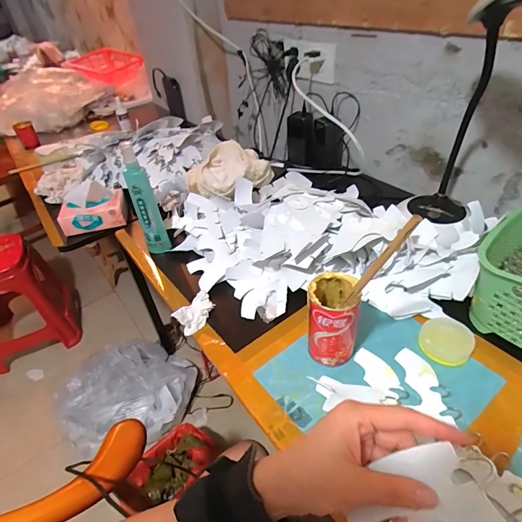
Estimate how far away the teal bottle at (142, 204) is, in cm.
67.5
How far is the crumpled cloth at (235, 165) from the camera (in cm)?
81.4
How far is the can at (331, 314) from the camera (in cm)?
47.2
